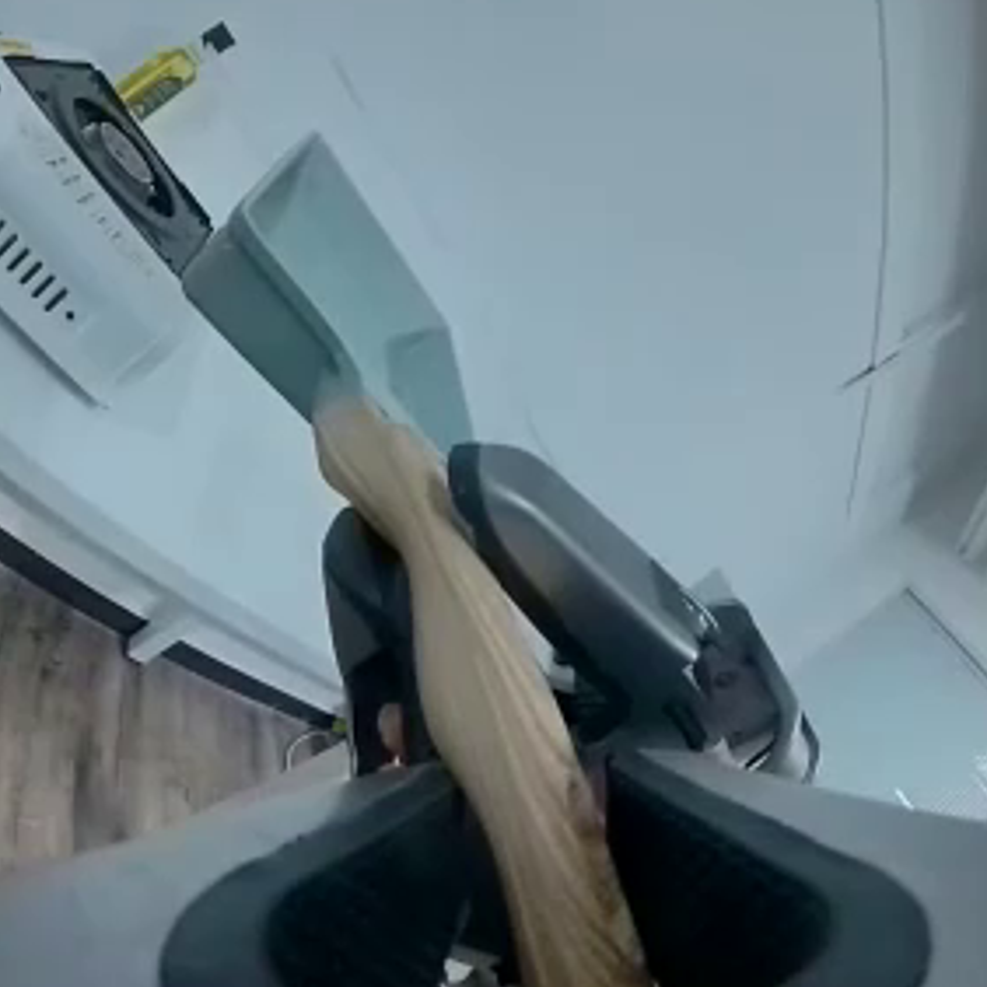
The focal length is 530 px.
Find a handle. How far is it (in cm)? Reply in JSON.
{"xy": [495, 722], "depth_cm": 8.9}
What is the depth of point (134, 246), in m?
0.297
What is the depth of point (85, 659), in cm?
94.3
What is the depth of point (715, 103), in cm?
84.6
